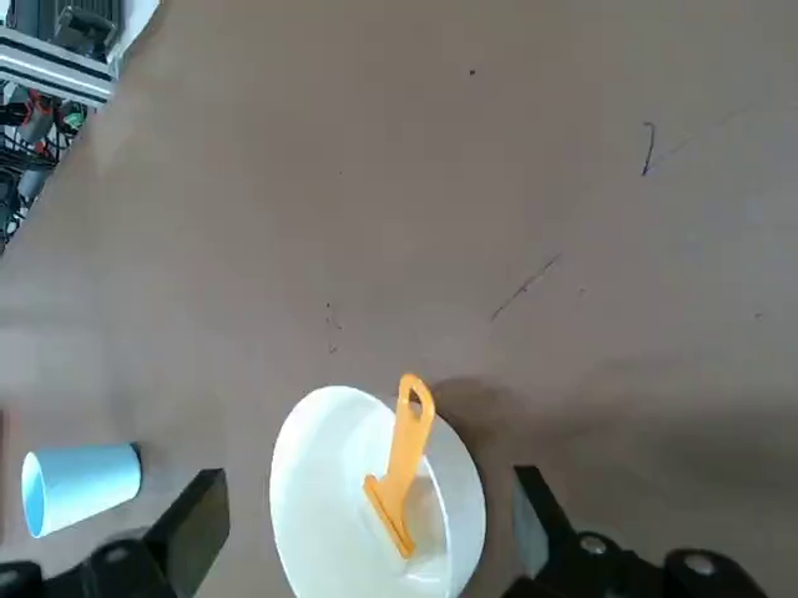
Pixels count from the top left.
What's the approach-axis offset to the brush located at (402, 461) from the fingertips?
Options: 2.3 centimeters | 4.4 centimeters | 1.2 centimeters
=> 4.4 centimeters
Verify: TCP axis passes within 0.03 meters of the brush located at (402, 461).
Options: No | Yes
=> Yes
